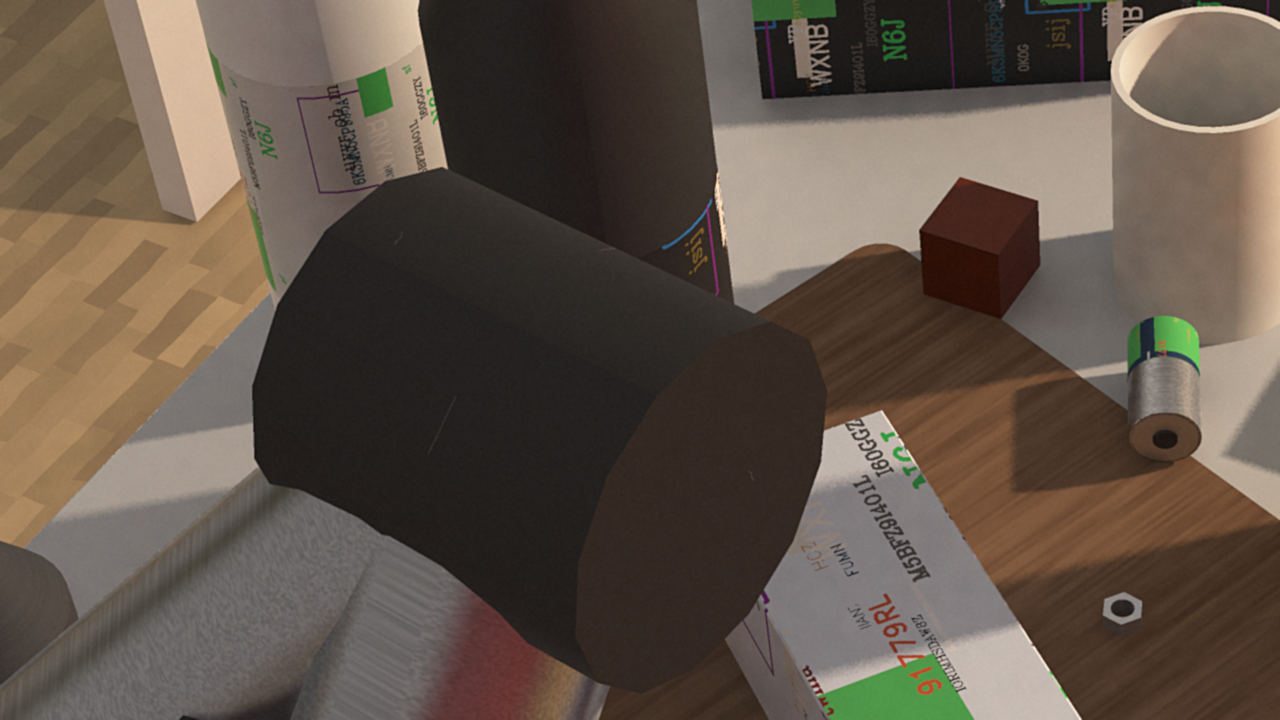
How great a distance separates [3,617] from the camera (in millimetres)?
1028

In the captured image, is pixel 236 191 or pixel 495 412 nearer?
pixel 495 412

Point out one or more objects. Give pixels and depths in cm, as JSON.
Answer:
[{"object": "block", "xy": [980, 247], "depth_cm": 121.8}]

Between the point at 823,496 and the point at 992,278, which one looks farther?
the point at 992,278

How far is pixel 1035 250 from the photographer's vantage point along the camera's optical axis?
124.6cm

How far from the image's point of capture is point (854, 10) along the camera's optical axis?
1312 mm

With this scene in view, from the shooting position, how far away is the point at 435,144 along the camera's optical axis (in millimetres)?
1177

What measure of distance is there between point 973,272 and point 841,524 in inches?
7.25

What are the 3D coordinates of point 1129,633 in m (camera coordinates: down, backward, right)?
(0.094, -1.118, 0.168)

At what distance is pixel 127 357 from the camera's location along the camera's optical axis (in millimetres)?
2239

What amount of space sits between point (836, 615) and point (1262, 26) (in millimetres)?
296

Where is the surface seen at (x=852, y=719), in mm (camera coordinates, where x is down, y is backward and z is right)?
(112, -1017, 66)

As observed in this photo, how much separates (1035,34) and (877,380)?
0.600 feet

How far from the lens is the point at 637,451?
0.76 m

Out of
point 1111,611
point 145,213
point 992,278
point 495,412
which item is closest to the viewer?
point 495,412

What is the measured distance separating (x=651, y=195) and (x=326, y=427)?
257 millimetres

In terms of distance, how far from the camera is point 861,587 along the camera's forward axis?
105.6 cm

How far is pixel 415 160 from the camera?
3.848 ft
